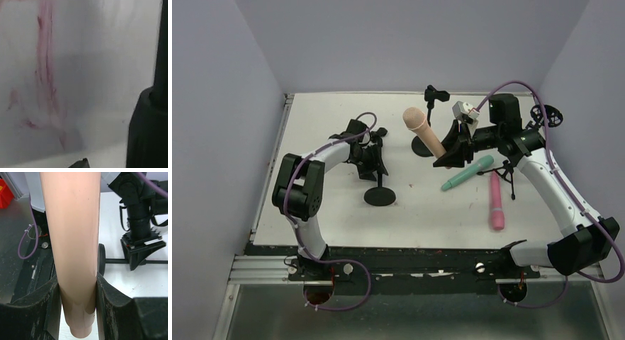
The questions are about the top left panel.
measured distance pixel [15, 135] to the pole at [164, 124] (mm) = 69
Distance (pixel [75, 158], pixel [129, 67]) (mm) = 52
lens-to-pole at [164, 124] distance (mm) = 97
